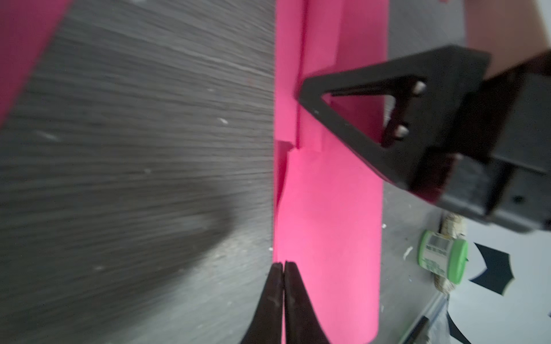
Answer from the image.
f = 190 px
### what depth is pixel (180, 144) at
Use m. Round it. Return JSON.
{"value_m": 0.09}

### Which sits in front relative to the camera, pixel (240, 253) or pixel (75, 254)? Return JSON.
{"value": "pixel (75, 254)"}

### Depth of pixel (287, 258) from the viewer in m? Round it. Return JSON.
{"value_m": 0.13}

